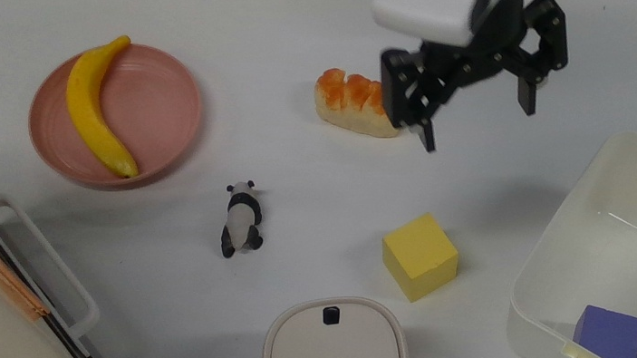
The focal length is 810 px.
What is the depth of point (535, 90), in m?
0.670
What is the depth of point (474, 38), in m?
0.557
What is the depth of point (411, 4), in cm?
48.6
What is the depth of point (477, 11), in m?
0.496
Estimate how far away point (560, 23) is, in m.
0.609
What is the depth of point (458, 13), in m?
0.480
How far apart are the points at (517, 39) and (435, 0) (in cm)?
14.1
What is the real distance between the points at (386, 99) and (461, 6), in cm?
16.5
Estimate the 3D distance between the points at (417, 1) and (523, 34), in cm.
14.6
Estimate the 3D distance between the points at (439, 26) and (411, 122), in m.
0.178
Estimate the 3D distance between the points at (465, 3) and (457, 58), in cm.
12.0
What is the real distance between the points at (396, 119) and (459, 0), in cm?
16.0
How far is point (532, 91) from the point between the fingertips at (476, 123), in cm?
5.5
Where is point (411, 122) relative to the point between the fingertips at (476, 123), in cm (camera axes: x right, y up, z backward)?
-5.4, -0.4, 2.8
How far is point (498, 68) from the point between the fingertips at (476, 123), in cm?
7.0
